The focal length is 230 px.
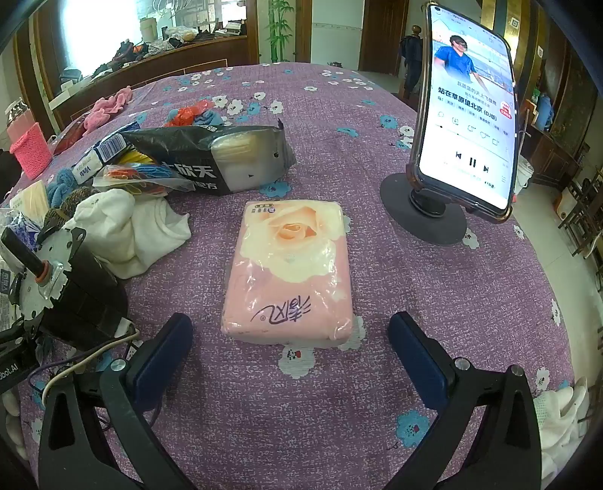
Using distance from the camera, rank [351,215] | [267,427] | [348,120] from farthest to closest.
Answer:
[348,120] → [351,215] → [267,427]

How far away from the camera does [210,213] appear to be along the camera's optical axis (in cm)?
15.0

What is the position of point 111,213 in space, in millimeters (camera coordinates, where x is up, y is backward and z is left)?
(19, -98, 97)

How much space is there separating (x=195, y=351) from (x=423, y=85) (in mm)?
189

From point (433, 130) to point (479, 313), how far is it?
0.372 ft

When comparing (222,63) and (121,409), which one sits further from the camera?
(222,63)

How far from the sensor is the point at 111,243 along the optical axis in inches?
4.02

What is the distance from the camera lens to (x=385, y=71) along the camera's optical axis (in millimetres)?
3071

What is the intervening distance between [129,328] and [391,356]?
12.9 centimetres

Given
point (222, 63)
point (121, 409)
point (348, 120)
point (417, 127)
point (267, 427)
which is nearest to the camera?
point (121, 409)

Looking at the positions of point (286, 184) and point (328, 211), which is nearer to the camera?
point (328, 211)

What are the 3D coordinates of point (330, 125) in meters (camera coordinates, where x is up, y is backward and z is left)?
(0.133, -0.224, -0.044)

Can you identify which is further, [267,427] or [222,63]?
[222,63]

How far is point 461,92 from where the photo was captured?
8.4cm

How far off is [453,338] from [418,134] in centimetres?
11.4

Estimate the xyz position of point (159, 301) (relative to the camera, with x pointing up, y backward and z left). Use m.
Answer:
(-0.030, -0.113, 0.073)

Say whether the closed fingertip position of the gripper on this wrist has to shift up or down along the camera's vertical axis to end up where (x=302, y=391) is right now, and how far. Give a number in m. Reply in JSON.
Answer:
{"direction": "down", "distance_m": 0.027}

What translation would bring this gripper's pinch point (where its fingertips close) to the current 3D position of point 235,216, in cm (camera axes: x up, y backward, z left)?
(5.7, -1.9, 3.6)

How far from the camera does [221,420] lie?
8.0 centimetres

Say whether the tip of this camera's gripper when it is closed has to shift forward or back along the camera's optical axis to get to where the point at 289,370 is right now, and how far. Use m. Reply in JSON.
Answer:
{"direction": "back", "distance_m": 0.033}

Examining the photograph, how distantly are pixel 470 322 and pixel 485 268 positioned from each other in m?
0.050

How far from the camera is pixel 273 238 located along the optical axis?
0.357 feet

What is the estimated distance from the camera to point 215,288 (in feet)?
0.392

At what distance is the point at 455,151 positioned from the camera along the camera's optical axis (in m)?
0.095

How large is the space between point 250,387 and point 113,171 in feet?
0.470

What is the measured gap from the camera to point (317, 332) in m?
0.085

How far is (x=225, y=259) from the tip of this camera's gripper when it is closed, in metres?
0.049
